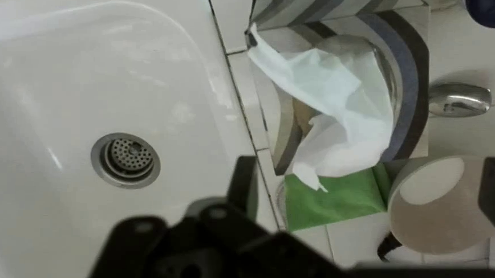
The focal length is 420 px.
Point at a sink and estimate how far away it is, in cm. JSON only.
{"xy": [68, 89], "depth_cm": 61.2}
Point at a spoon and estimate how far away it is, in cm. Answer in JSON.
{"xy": [460, 100], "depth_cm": 39.7}
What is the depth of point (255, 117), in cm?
43.4
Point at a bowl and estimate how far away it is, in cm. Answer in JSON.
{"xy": [438, 215], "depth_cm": 46.3}
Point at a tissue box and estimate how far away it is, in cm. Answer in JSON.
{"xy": [409, 72], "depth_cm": 26.6}
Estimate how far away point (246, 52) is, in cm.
39.7
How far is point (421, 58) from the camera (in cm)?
26.2
